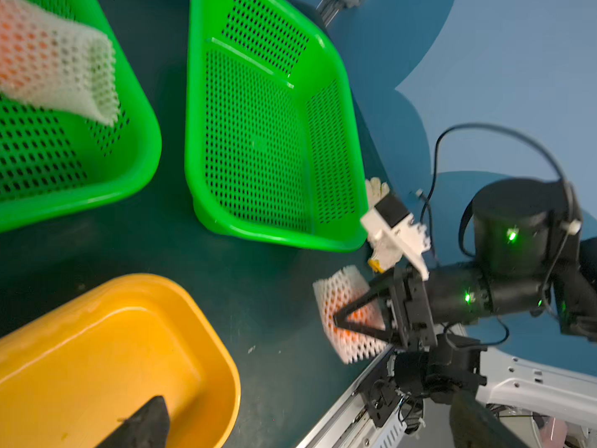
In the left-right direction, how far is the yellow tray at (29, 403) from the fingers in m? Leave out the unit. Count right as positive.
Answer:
-0.223
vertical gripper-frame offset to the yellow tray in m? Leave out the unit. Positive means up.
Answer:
-0.123
